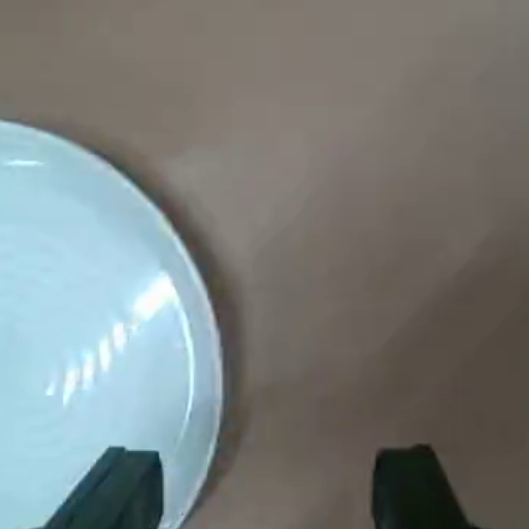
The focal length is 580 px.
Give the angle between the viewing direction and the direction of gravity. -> About 7°.
